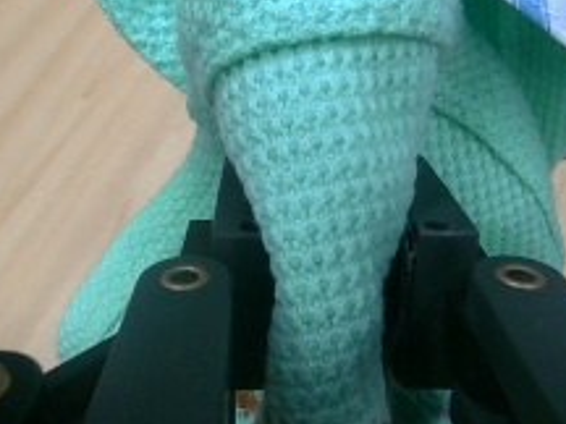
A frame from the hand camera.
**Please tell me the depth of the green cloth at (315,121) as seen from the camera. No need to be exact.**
7cm

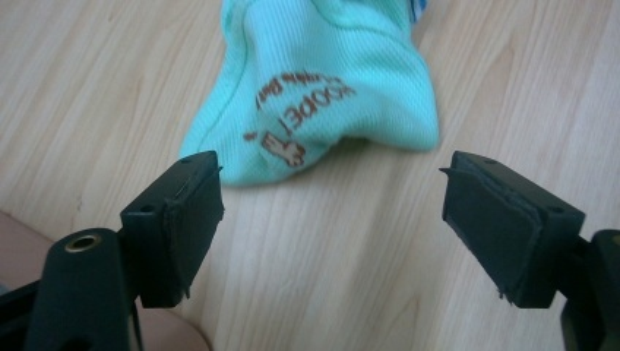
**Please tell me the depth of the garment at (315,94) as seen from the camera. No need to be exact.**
14cm

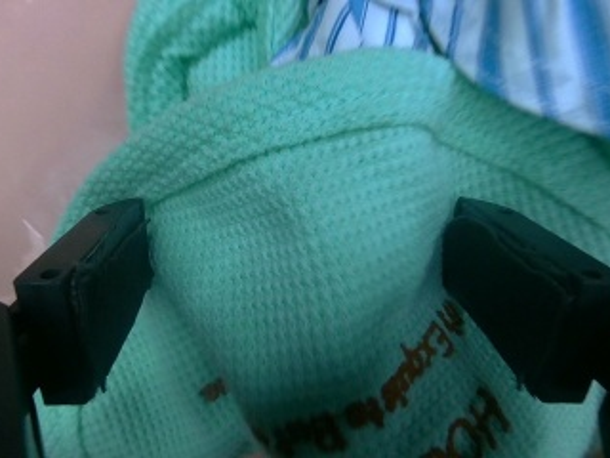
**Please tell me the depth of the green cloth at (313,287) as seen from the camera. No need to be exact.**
7cm

